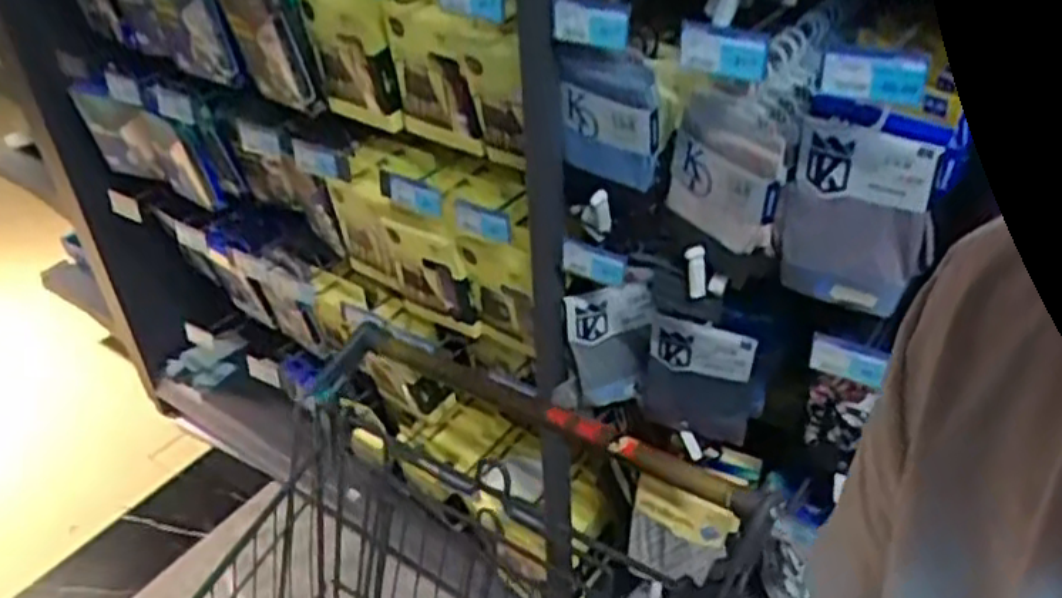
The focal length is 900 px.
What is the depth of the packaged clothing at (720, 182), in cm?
88.5
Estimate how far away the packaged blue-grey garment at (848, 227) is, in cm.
81.5
